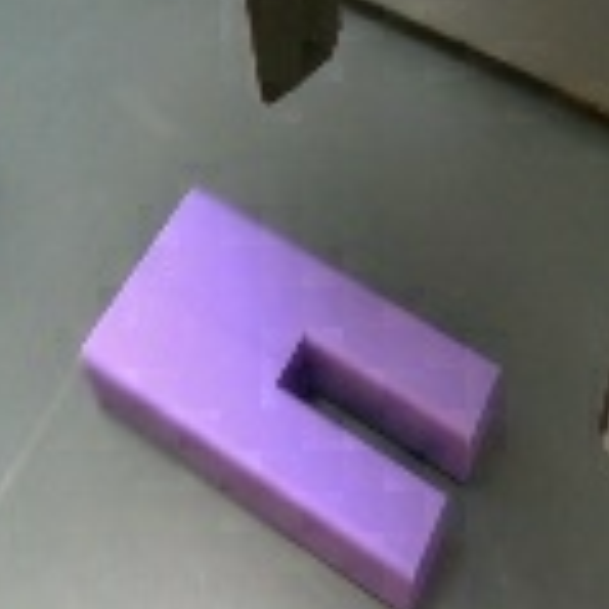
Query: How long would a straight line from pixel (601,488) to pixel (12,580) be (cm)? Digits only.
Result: 15.7
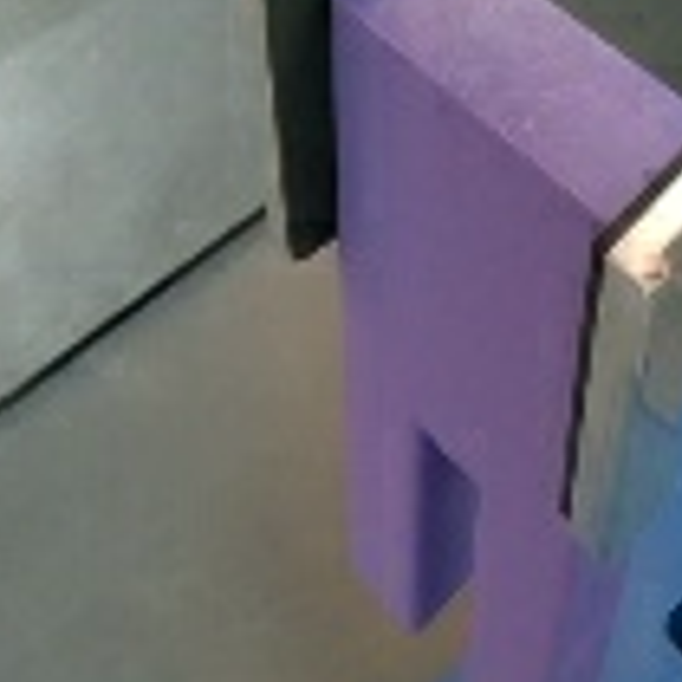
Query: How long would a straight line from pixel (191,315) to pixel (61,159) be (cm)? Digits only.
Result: 6.4
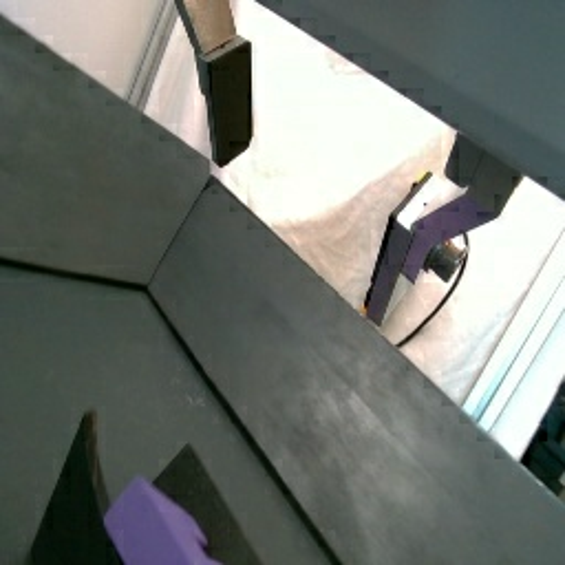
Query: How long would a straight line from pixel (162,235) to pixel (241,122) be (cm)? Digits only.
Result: 42.5
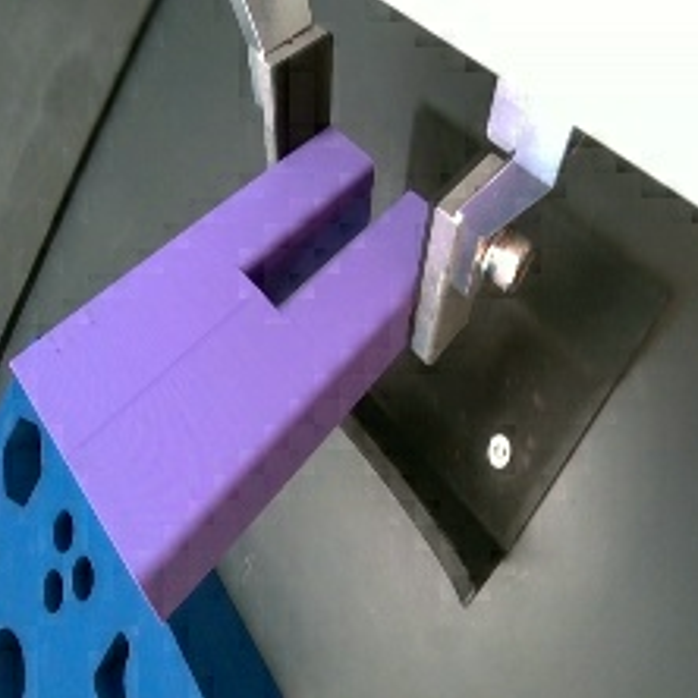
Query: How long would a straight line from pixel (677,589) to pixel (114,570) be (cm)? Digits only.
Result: 26.4
